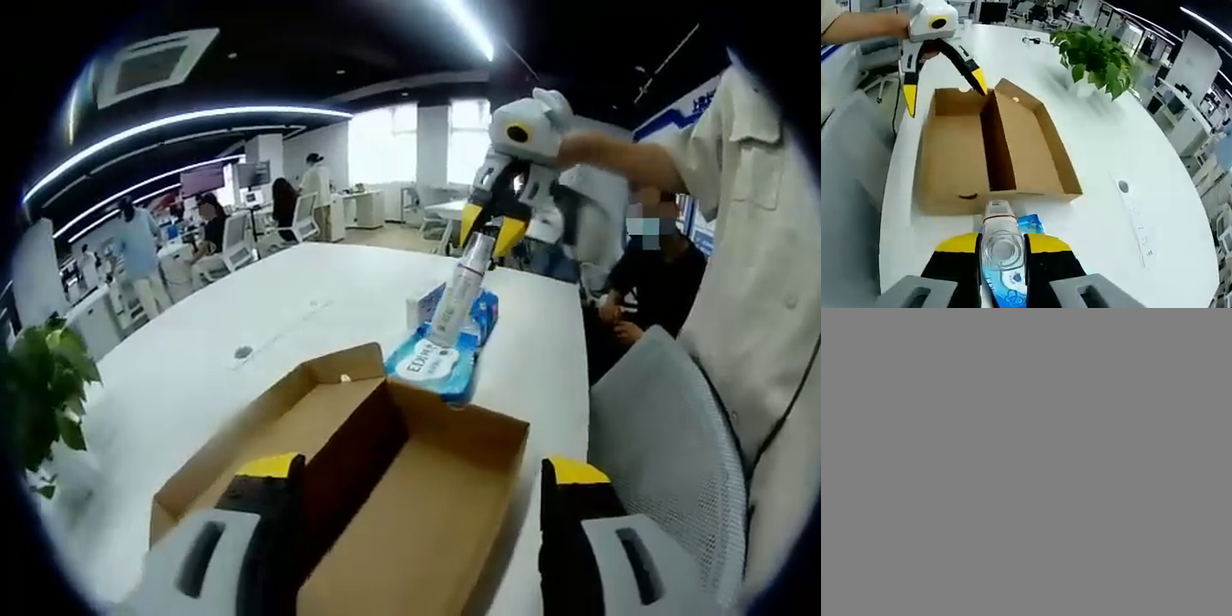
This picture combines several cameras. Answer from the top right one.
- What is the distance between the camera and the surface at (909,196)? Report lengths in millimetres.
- 303 mm
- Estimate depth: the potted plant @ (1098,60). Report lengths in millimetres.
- 564 mm
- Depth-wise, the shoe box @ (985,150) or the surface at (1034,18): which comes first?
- the shoe box @ (985,150)
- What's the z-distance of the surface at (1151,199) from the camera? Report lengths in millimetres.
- 475 mm
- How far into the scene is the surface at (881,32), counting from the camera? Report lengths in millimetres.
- 201 mm
